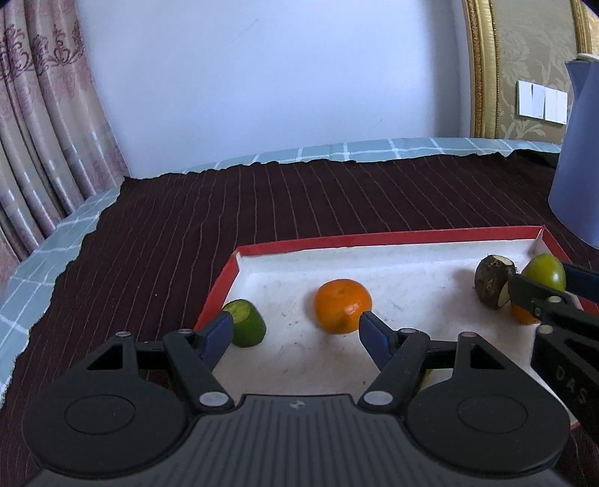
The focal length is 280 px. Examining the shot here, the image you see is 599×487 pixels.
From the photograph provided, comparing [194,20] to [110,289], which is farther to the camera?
[194,20]

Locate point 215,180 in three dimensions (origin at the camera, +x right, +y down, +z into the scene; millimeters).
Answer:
(-147, -125, 483)

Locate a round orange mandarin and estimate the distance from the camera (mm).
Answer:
[342, 306], 194 mm

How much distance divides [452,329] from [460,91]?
0.688m

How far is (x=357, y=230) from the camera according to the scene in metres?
0.303

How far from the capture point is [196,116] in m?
0.795

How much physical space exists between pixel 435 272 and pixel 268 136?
2.329 ft

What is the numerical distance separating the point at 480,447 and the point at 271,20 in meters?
0.844

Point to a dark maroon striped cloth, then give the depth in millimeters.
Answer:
(231, 210), 388 millimeters

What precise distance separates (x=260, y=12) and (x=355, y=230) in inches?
26.95

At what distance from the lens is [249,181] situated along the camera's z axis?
45.0 cm

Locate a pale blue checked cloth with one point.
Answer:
(45, 248)

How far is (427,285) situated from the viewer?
0.730 feet

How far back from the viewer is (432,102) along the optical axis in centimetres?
61.9

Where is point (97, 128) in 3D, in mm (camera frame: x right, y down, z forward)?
(-795, -481, 829)

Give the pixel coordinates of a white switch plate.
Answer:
[542,100]

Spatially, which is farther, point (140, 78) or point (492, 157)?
point (140, 78)

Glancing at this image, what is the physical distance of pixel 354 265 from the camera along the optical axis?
0.252 m

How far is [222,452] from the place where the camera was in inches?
1.65

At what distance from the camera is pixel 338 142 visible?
76.8 cm

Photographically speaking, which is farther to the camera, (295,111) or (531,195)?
(295,111)
